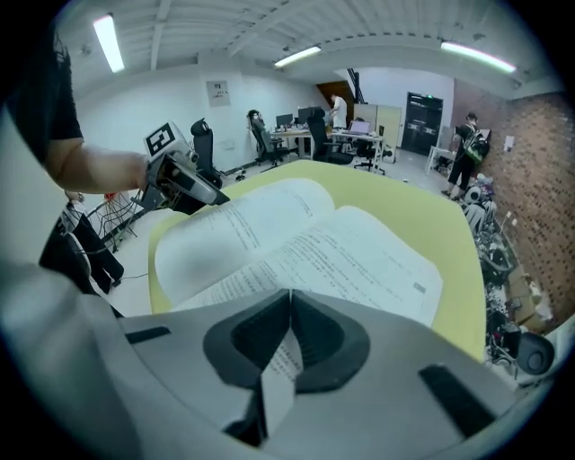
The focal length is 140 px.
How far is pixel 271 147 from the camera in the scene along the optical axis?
214.1cm

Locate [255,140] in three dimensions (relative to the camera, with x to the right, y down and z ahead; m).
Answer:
(-0.858, -2.304, 3.222)

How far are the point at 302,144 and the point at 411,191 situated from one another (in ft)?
12.255

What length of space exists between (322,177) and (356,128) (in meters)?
2.334

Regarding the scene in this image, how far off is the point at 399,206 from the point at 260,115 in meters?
2.595

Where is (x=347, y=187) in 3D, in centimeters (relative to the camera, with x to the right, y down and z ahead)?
(15.3, -10.3, 32.8)

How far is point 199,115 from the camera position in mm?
2023

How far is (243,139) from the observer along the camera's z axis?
9.795ft

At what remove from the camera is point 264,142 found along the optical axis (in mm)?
2079

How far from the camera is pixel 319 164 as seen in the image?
0.487m

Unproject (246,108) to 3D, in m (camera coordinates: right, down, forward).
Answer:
(-0.999, -2.883, 2.608)

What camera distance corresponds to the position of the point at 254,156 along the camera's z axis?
11.292 feet

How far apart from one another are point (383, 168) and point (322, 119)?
199.8cm

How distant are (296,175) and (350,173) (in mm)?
178

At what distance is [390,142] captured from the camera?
3820mm

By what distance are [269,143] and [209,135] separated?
119.9 cm

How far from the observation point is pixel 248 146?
3174 millimetres

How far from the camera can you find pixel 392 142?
12.399 feet
